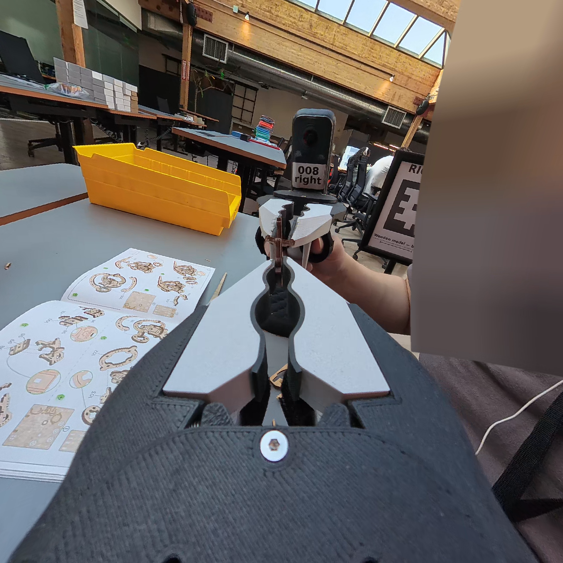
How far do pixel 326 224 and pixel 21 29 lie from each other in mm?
6776

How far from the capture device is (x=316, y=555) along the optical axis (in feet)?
0.12

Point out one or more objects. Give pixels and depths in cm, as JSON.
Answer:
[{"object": "yellow bin", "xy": [158, 182], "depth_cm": 45.4}, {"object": "grey table", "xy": [91, 231], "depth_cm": 39.8}, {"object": "open instruction booklet", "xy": [91, 320], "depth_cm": 23.8}]

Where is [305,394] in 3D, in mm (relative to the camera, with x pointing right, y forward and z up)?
(7, 72, -35)

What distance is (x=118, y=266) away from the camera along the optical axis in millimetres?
328

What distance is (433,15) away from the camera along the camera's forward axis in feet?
10.28

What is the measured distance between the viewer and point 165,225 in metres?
0.50

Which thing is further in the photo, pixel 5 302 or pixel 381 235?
pixel 381 235

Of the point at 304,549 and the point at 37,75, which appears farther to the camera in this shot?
the point at 37,75

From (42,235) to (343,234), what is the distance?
3.58 m

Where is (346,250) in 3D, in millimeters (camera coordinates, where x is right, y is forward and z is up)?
(816, 2980, 387)

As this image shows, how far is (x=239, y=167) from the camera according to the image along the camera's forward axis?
247.8cm

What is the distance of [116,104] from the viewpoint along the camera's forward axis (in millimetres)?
2520

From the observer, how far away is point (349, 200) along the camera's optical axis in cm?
386.2

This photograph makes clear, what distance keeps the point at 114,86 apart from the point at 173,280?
10.856 ft

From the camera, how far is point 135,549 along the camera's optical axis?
3.8cm

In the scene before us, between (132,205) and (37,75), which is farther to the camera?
(37,75)

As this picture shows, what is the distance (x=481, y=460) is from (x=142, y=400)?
318 mm
